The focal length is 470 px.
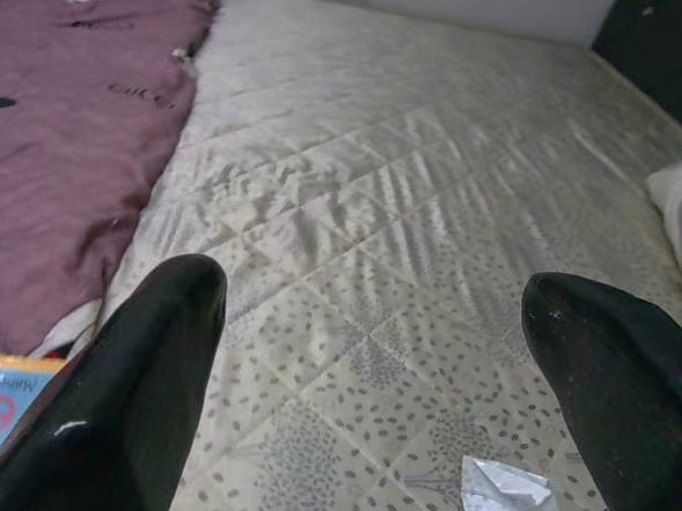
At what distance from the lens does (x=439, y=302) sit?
52.9 centimetres

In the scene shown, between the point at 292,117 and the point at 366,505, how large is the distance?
0.589 m

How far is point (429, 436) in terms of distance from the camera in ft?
1.342

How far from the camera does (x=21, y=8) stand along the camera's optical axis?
0.801 meters

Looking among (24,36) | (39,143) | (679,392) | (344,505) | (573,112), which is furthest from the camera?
(573,112)

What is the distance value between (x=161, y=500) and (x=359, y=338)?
0.404m

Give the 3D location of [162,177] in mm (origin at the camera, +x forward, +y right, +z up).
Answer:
(598, -225, 98)

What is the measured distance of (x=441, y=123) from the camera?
856 millimetres

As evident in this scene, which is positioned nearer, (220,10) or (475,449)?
(475,449)

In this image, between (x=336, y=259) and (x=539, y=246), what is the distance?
0.292m

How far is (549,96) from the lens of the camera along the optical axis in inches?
42.04

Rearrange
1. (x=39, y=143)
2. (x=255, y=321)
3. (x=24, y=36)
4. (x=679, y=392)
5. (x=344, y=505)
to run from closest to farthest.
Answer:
1. (x=679, y=392)
2. (x=344, y=505)
3. (x=255, y=321)
4. (x=39, y=143)
5. (x=24, y=36)

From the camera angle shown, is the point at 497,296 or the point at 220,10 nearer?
the point at 497,296

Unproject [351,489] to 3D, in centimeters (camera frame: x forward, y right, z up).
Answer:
(36.6, 0.8, -18.3)

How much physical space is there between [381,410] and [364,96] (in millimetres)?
627

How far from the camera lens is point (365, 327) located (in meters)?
0.483

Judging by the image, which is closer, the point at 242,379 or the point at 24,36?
the point at 242,379

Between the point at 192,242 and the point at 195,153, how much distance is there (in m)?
0.178

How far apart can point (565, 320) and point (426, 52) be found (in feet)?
3.762

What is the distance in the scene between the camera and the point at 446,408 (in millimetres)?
431

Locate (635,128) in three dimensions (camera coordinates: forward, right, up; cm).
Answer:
(103.4, 65.1, 28.1)

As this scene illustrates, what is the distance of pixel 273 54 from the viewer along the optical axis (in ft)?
3.043

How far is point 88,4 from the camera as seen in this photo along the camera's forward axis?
0.858m
